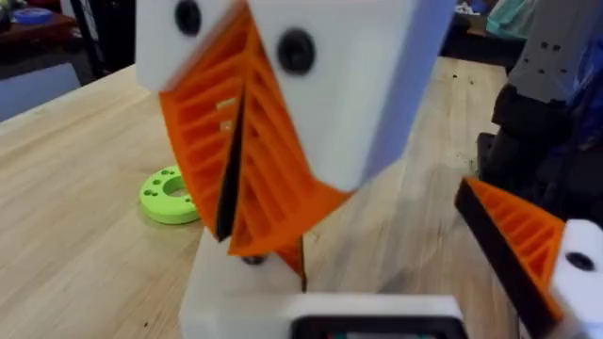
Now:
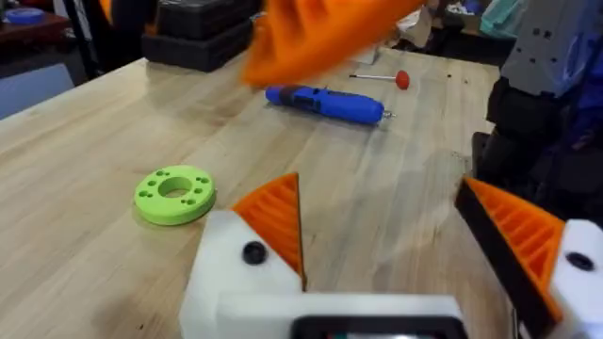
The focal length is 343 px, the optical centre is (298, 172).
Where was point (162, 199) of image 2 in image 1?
[167, 198]
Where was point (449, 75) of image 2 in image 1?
[455, 76]
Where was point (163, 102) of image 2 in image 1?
hidden
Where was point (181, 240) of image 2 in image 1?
[186, 239]
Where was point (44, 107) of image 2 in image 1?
[51, 107]
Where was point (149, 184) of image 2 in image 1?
[154, 182]
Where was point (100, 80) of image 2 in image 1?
[106, 80]
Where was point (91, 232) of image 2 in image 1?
[97, 230]
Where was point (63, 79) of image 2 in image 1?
[70, 78]
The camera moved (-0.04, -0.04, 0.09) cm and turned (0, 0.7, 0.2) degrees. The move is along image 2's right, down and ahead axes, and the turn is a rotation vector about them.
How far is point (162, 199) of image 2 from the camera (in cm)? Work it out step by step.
In image 1: (167, 198)
Lens distortion: small
Corrected for the turn = (167, 198) rotated by (0, -0.7, -0.2) degrees = (162, 199)
Parallax in x = 162 - 162 = 0 px, too small to triangulate
Depth ~ 38.1 cm
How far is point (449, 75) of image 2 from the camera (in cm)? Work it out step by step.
In image 1: (455, 76)
Lens distortion: small
Corrected for the turn = (455, 76) rotated by (0, -0.7, -0.2) degrees = (450, 76)
Parallax in x = 450 - 449 = 1 px, too small to triangulate
Depth ~ 79.0 cm
